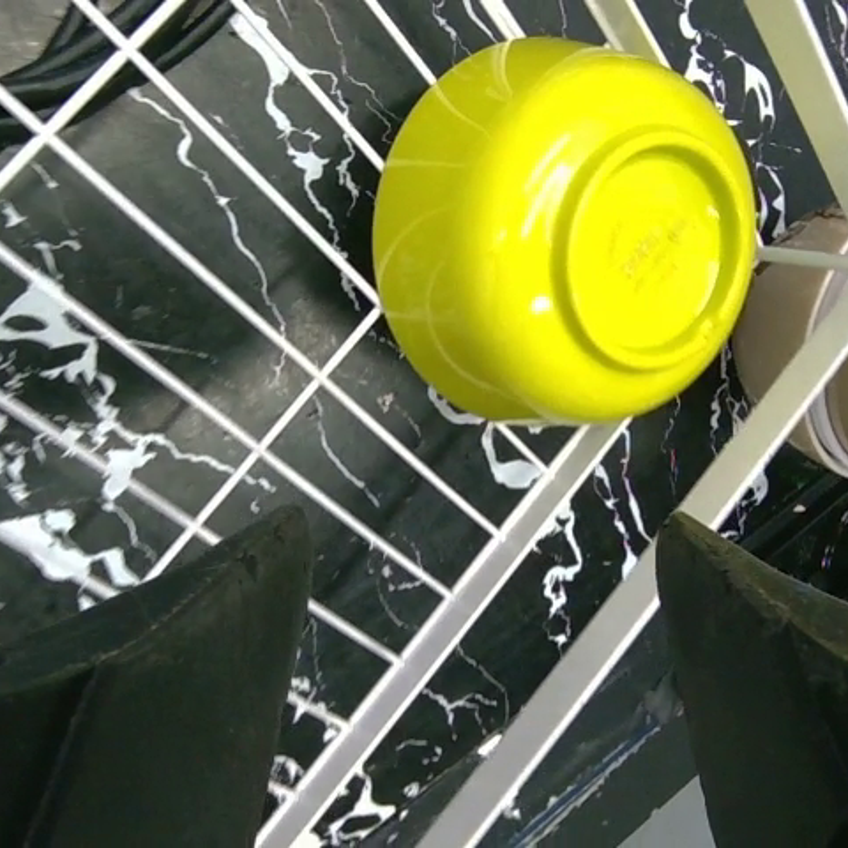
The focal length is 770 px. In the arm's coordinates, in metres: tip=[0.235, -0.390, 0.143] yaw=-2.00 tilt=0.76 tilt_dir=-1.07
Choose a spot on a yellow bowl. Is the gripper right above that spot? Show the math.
Yellow bowl: pixel (566, 225)
Going straight down, the gripper lands at: (299, 391)
Offset right in the picture ≈ 0.038 m
Offset up in the picture ≈ 0.056 m
Picture right, in the arm's axes = (cos(yaw), sin(yaw)) = (cos(-2.00), sin(-2.00)) = (-0.416, -0.909)
Picture up, in the arm's axes = (-sin(yaw), cos(yaw)) = (0.909, -0.416)
Move = offset right × picture right + offset up × picture up = 0.038 × (-0.416, -0.909) + 0.056 × (0.909, -0.416) = (0.035, -0.058) m
Target = tip + move = (0.235, -0.390) + (0.035, -0.058) = (0.270, -0.448) m
Distance to move = √(0.035² + (-0.058)²) = 0.068 m
Lined up (within 0.02 m)? 0.068 ≥ 0.02, so no
